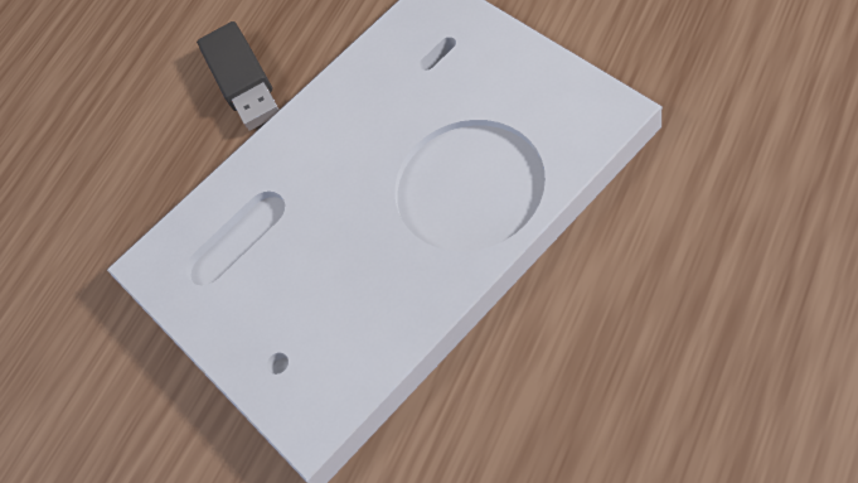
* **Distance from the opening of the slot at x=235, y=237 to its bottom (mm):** 4 mm
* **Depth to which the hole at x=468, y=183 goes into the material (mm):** 3 mm
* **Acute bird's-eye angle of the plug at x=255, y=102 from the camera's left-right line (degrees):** 63 deg
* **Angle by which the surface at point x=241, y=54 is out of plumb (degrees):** 89 deg
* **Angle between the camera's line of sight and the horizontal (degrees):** 60 deg
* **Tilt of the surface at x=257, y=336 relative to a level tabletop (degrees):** 0 deg
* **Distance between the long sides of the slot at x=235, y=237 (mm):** 13 mm
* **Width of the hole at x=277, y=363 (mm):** 6 mm
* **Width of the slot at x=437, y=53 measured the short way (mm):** 5 mm
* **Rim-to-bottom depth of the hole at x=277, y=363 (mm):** 4 mm
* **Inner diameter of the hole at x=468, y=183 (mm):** 44 mm
